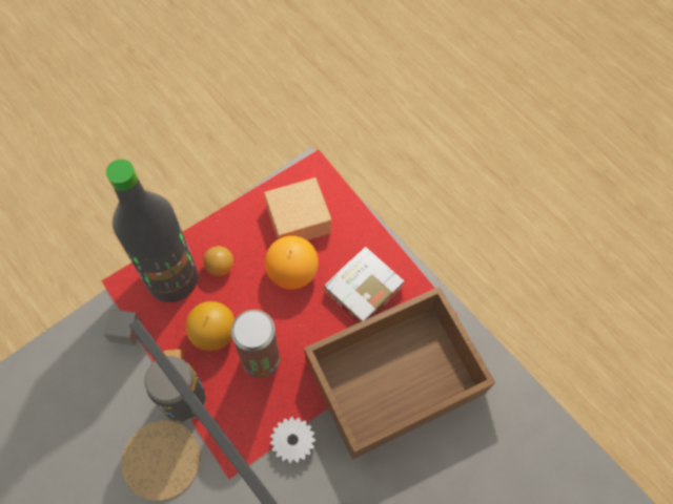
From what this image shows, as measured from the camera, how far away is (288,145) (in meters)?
2.18

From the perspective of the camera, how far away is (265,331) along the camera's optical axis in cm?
87.7

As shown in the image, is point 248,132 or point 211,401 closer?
point 211,401

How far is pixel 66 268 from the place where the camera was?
199.9cm

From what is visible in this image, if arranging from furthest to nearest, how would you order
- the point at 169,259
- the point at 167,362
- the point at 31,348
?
the point at 31,348 > the point at 169,259 > the point at 167,362

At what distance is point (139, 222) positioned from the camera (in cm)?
83.6

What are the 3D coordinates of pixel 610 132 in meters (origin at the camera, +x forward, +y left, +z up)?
(2.222, -0.843, 0.367)

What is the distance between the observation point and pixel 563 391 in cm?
188.3

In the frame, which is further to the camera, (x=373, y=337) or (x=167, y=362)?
(x=373, y=337)

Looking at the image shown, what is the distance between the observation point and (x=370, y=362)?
1.00m

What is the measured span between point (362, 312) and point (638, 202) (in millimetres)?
1426

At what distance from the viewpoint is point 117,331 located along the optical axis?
3.197 feet

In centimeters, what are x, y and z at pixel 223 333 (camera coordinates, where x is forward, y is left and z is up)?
(96.2, 15.0, -10.8)

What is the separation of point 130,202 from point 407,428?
44.5cm

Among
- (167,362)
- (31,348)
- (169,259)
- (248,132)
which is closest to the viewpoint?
(167,362)

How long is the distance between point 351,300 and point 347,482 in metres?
0.24

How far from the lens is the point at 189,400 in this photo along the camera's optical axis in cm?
51.0

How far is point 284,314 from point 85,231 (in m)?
1.21

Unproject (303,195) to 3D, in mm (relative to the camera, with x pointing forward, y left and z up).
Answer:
(1056, 48, 82)

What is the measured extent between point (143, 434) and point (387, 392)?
32.9cm

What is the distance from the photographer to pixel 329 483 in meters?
0.94

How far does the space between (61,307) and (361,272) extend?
3.980ft
